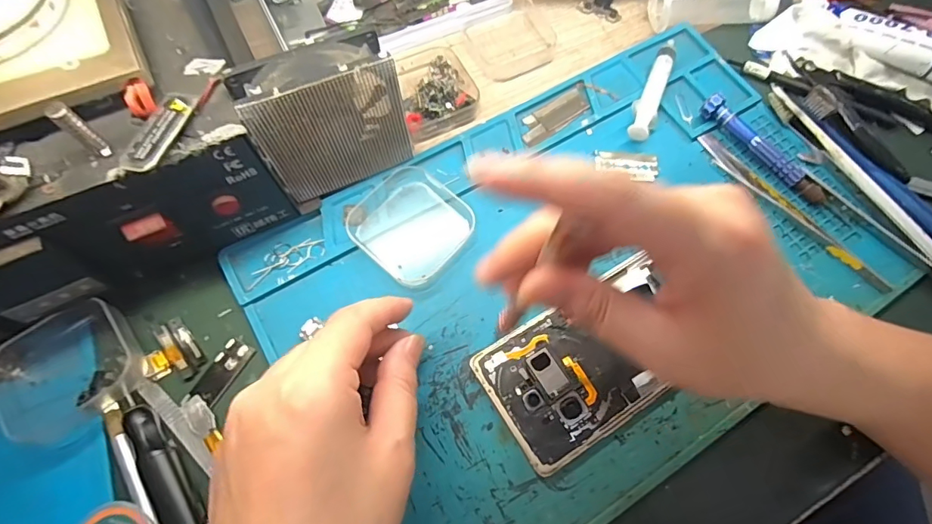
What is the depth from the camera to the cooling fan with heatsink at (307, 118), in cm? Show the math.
Edges: (250, 140), (397, 77)
Physical size across the line of sight ≈ 9.3 cm
Size in pixels = √((397 − 250)² + (140 − 77)²) = 160 px
Focal length ≈ 470 px
Depth = focal length × physical size / size in pixels = 470 × 9.3 / 160 = 27.3 cm
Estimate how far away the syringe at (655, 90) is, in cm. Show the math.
Edges: (671, 39), (636, 141)
Physical size across the line of sight ≈ 7.8 cm
Size in pixels = √((671 − 636)² + (141 − 39)²) = 108 px
Depth = focal length × physical size / size in pixels = 470 × 7.8 / 108 = 33.9 cm
